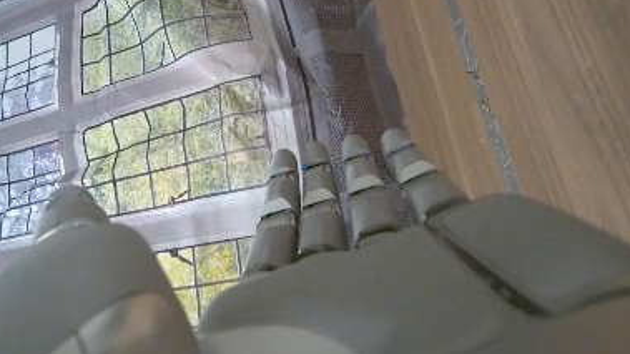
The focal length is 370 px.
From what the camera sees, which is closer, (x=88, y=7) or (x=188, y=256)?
(x=188, y=256)

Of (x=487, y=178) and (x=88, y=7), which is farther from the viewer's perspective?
(x=88, y=7)

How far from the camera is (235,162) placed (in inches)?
21.59

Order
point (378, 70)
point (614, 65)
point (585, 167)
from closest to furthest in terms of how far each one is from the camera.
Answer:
point (614, 65)
point (585, 167)
point (378, 70)

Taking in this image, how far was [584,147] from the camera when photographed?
0.239 m

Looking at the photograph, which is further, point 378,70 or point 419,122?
point 378,70

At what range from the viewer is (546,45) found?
24.8 cm

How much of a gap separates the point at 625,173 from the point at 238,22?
53.1 centimetres

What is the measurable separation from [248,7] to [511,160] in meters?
0.478

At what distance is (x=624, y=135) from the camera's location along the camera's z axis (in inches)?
8.26

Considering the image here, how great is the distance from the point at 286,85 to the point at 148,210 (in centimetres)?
28.9

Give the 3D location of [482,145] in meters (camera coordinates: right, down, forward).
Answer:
(0.149, -0.027, 0.368)

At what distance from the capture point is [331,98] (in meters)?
0.573

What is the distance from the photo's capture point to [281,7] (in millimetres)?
620

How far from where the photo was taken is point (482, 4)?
1.010 feet

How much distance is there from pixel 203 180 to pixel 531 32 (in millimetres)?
436

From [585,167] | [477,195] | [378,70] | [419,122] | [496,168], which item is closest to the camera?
[585,167]

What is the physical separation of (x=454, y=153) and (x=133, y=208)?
475mm

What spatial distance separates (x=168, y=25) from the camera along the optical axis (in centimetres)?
57.7

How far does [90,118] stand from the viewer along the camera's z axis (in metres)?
0.614

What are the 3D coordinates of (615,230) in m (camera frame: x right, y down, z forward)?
(0.160, 0.026, 0.232)

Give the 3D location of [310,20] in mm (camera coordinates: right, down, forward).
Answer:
(-12, -237, 611)

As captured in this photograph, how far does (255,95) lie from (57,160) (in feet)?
1.318
